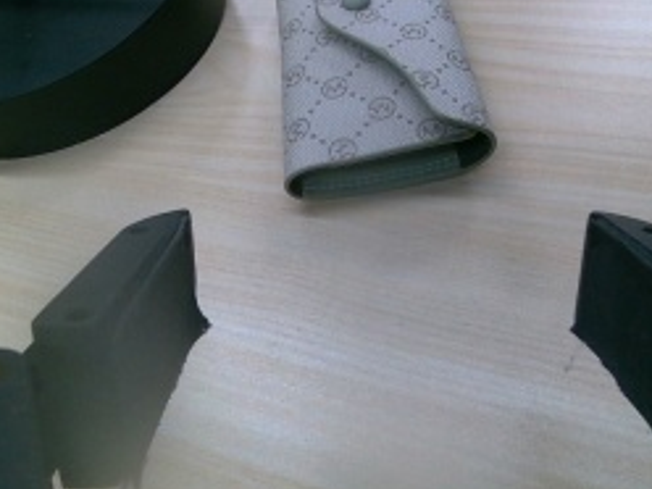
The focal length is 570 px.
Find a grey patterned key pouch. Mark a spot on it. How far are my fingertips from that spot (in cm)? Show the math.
Where the fingertips would meet: at (380, 243), depth ≈ 11.2 cm
Grey patterned key pouch: at (385, 111), depth ≈ 17.5 cm
Forward = object depth − fingertip depth = 17.5 − 11.2 = 6.3 cm
Right of the fingertips ≈ 0.6 cm
Down from the fingertips ≈ -3.6 cm
Straight-line distance = √(forward² + right² + down²) = √(6.3² + 0.6² + (-3.6)²) = 7.3 cm
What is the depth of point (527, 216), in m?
0.170
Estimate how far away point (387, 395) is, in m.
0.148
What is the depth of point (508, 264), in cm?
16.3
